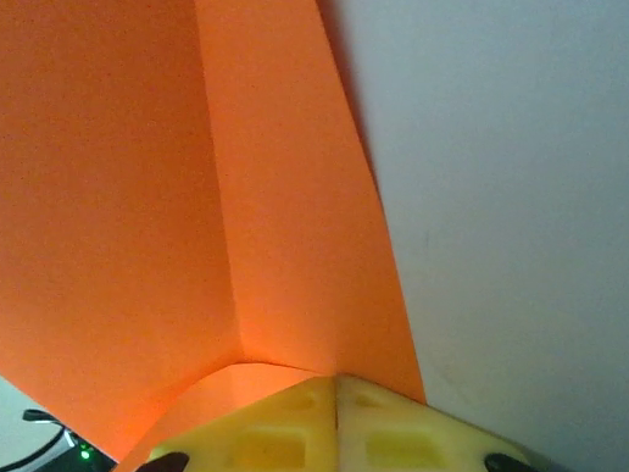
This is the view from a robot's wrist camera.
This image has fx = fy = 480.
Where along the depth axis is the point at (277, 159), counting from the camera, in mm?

about 76 millimeters

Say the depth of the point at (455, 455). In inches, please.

about 2.5 inches

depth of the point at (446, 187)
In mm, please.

about 59 millimeters

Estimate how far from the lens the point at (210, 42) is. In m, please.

about 0.074 meters

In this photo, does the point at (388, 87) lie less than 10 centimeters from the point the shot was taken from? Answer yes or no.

yes

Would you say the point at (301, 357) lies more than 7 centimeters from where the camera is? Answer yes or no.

yes

